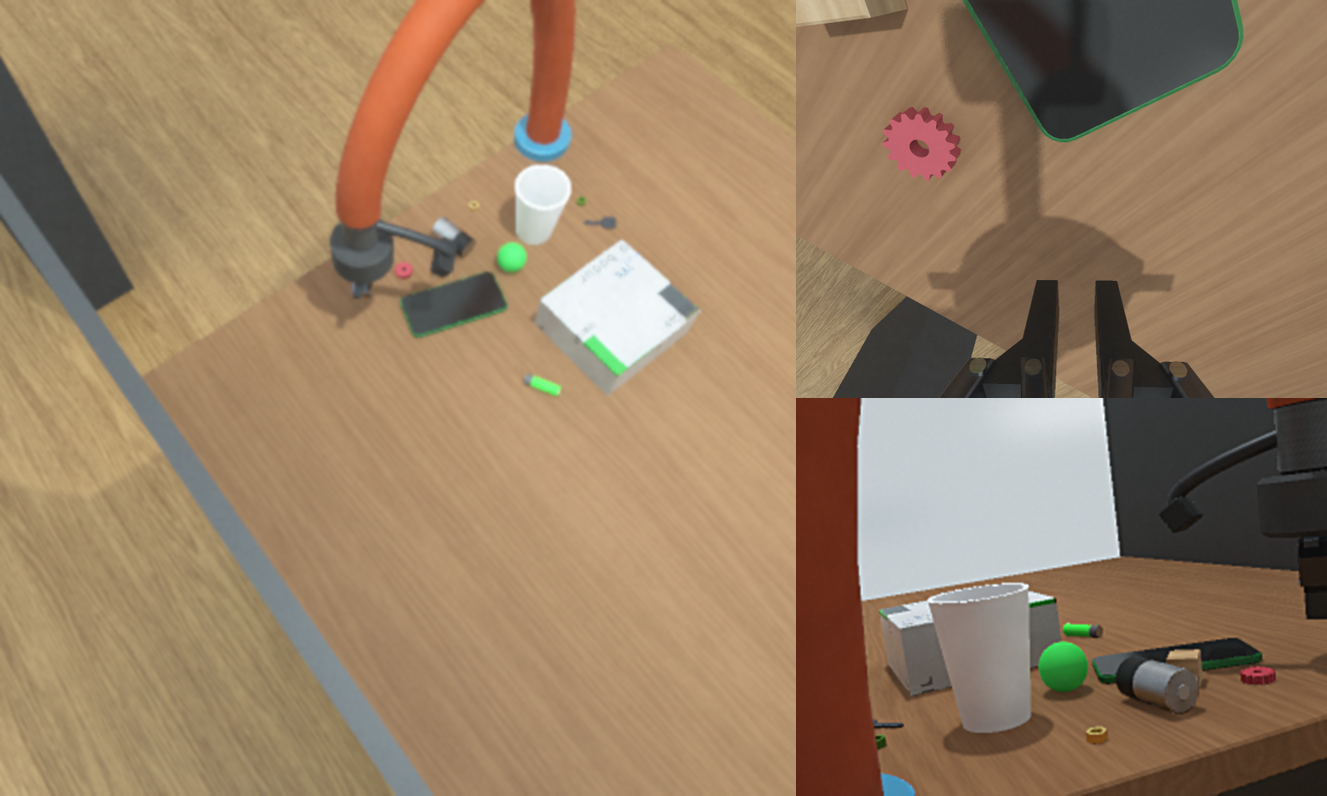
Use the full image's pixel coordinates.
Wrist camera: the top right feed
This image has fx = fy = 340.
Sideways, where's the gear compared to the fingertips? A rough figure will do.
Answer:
left: 6 cm
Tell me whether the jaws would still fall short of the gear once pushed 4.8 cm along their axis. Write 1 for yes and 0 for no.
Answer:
0
